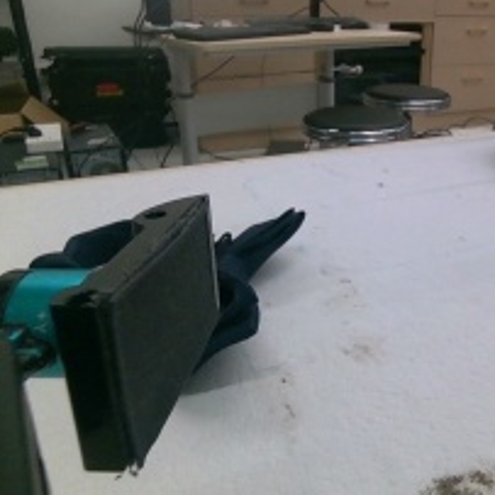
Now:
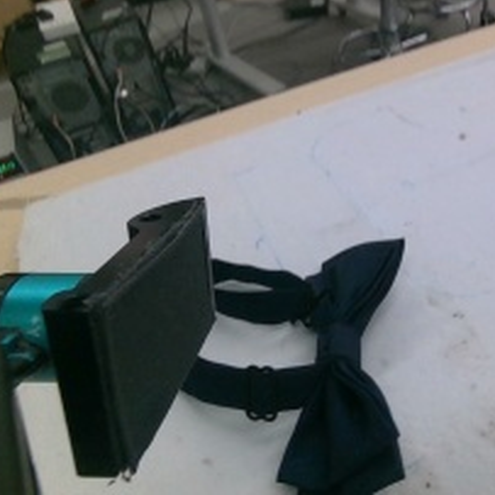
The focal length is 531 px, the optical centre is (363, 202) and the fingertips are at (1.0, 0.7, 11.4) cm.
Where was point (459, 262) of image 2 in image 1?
[356, 251]
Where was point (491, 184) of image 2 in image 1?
[398, 210]
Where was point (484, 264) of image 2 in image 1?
[377, 253]
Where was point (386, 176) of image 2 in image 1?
[307, 201]
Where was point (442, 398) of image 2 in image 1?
[314, 328]
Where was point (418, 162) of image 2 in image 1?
[338, 195]
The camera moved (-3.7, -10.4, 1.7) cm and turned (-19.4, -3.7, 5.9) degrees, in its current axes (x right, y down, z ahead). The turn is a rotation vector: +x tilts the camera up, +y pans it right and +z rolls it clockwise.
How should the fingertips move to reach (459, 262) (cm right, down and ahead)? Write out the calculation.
Same point in image 1: (356, 251)
Lens distortion: small
Corrected for the turn = (356, 251) rotated by (19.4, 3.7, -5.9) degrees = (387, 67)
Parallax in y = 67 - 262 = -195 px
Pixels from centre = 67 - 202 = -135 px
Depth = (focal length * move down - pixels from centre * move ahead) / parallax = (531 * (-10.4) - (-135) * 1.7) / (-195) = (-5522.4 - (-229.5)) / (-195) = -5292.9 / (-195) = 27.1 cm
Right of the camera = (x - centre x) * depth / focal length = (459 - 363) * 27.1 / 531 = 4.9 cm
Down from the camera = (y - centre y) * depth / focal length = (262 - 202) * 27.1 / 531 = 3.1 cm
Offset = (right, down, depth) - fingertips = (4.9, 3.1, 27.1) - (1.0, 0.7, 11.4) = (3.9, 2.4, 15.7) cm
Between the fingers? no
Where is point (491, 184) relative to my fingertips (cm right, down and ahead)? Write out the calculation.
Same point in image 1: (398, 210)
Lens distortion: small
Corrected for the turn = (398, 210) rotated by (19.4, 3.7, -5.9) degrees = (427, 18)
Parallax in y = 18 - 184 = -166 px
Pixels from centre = 18 - 202 = -184 px
Depth = (focal length * move down - pixels from centre * move ahead) / parallax = (531 * (-10.4) - (-184) * 1.7) / (-166) = (-5522.4 - (-312.8)) / (-166) = -5209.6 / (-166) = 31.4 cm
Right of the camera = (x - centre x) * depth / focal length = (491 - 363) * 31.4 / 531 = 7.6 cm
Down from the camera = (y - centre y) * depth / focal length = (184 - 202) * 31.4 / 531 = -1.1 cm
Offset = (right, down, depth) - fingertips = (7.6, -1.1, 31.4) - (1.0, 0.7, 11.4) = (6.6, -1.8, 20.0) cm
Between the fingers? no
